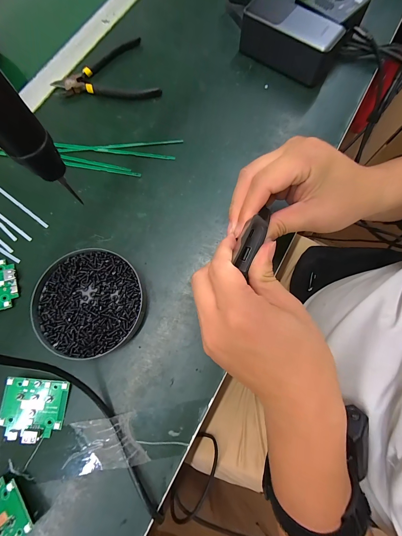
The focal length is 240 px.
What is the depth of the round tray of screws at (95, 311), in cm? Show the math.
Edge pixels: (30, 303), (145, 303)
Physical span across the line of sight ≈ 12.4 cm
Span in the image = 145 − 30 = 115 px
Distance = focal length × physical span / span in the image = 240 × 12.4 / 115 = 25.9 cm
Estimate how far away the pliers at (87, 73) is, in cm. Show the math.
Edge pixels: (51, 84), (162, 93)
Physical span across the line of sight ≈ 16.3 cm
Span in the image = √((162 − 51)² + (93 − 84)²) = 111 px
Distance = focal length × physical span / span in the image = 240 × 16.3 / 111 = 35.2 cm
